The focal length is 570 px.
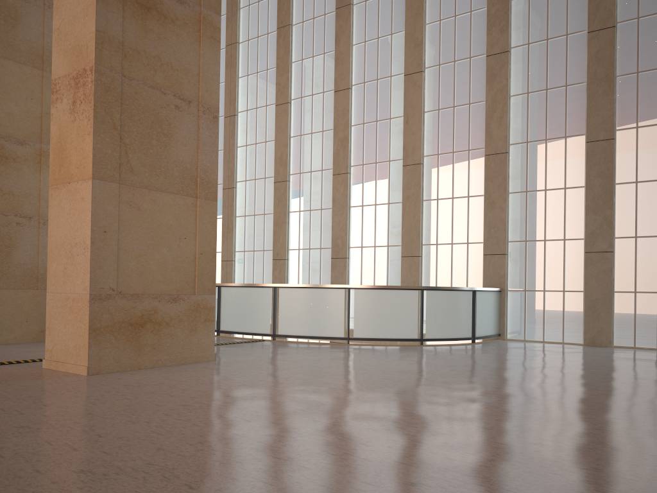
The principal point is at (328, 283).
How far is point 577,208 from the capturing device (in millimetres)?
18302

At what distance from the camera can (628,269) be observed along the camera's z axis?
17.4 meters

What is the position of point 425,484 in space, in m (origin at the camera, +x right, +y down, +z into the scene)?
(0.80, 1.66, 4.69)

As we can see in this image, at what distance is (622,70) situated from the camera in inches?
693

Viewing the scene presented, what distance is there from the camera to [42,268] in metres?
16.1

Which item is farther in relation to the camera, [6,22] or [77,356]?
[6,22]

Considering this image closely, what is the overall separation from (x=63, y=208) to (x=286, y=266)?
48.9 feet

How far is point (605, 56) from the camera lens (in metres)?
17.8

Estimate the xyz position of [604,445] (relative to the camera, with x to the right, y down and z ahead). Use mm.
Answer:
(2916, 1714, 6008)

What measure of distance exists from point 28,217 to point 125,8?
24.8 ft

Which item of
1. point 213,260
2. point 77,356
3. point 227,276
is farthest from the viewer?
point 227,276

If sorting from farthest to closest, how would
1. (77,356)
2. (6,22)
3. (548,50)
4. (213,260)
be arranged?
(548,50) > (6,22) > (213,260) > (77,356)

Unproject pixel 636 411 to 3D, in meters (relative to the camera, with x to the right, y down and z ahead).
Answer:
(4.23, 1.76, 7.80)

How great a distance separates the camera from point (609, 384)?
1019 cm

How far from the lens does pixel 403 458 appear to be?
5438 mm

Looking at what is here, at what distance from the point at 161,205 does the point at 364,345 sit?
760 centimetres

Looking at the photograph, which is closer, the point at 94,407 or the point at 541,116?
the point at 94,407

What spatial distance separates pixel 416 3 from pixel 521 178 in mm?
8132

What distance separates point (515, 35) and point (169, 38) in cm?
1306

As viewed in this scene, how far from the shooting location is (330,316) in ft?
55.6

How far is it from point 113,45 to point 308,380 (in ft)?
23.4

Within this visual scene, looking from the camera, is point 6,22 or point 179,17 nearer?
point 179,17

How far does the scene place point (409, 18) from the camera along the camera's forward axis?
2186 cm
